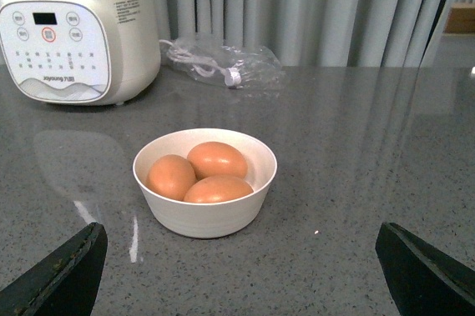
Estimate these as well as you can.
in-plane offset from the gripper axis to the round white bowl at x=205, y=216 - left 0.4 in, down 3.4 in
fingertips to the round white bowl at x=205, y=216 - 5.5 in
